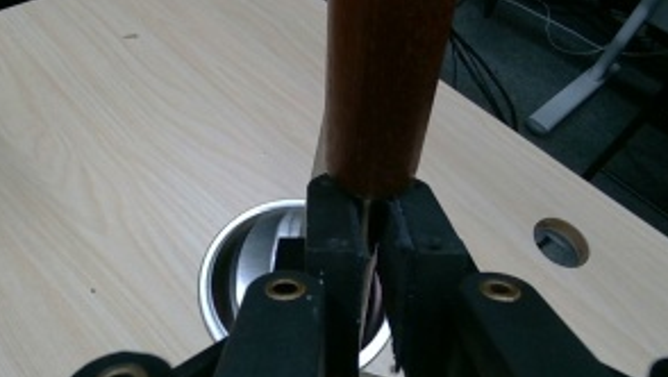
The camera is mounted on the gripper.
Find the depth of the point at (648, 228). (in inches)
Depth: 17.8 in.
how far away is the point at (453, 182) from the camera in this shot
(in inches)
Depth: 17.7 in.
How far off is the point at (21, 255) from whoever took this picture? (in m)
Around 0.348 m.
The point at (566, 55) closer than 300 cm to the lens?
Yep
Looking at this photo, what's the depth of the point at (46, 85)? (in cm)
The depth is 44.6 cm.
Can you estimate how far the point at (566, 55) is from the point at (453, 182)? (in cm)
Approximately 148.4 cm.
